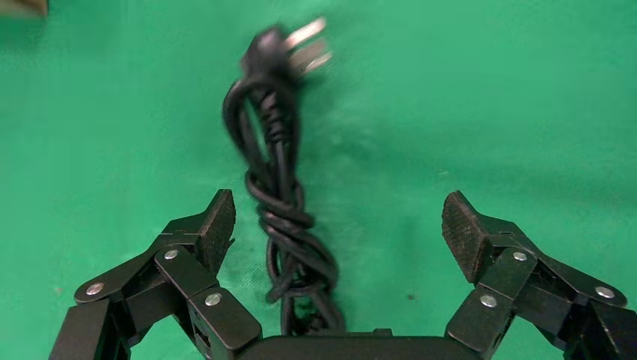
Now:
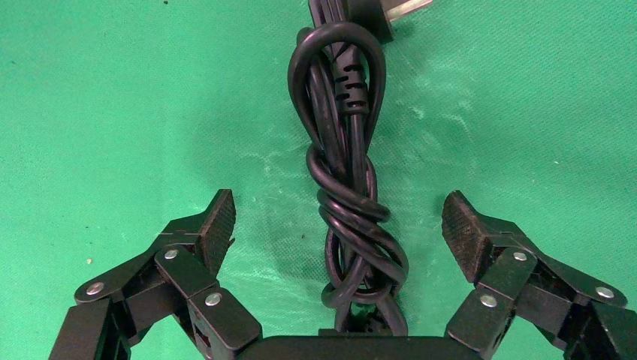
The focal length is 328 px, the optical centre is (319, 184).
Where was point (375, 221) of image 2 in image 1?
[306, 228]
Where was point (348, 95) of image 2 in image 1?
[271, 128]
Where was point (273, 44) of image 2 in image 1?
[218, 93]
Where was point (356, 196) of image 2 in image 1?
[288, 208]
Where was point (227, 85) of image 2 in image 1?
[183, 126]
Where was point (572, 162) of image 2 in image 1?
[456, 172]
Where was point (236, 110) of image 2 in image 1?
[191, 146]
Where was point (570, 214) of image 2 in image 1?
hidden
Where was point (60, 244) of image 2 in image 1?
[33, 273]
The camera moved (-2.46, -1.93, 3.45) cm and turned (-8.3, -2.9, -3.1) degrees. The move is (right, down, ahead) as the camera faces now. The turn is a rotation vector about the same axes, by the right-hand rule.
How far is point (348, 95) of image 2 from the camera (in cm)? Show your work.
Same point in image 1: (271, 128)
Lens distortion: small
With the camera's turn undone = (271, 128) rotated by (8.3, 2.9, 3.1) degrees = (291, 76)
Disparity in x = 291 − 348 = -57 px
Pixels from centre = 291 − 319 = -28 px
Depth = (focal length × move right − pixels from centre × move ahead) ÷ disparity = (328 × (-2.46) − (-28) × 3.45) ÷ (-57) = (-806.88 − (-96.6)) ÷ (-57) = -710.28 ÷ (-57) = 12.5 cm
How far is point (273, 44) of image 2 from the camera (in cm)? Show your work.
Same point in image 1: (218, 93)
Lens distortion: small
With the camera's turn undone = (218, 93) rotated by (8.3, 2.9, 3.1) degrees = (238, 36)
Disparity in x = 238 − 273 = -35 px
Pixels from centre = 238 − 319 = -81 px
Depth = (focal length × move right − pixels from centre × move ahead) ÷ disparity = (328 × (-2.46) − (-81) × 3.45) ÷ (-35) = (-806.88 − (-279.45)) ÷ (-35) = -527.43 ÷ (-35) = 15.1 cm
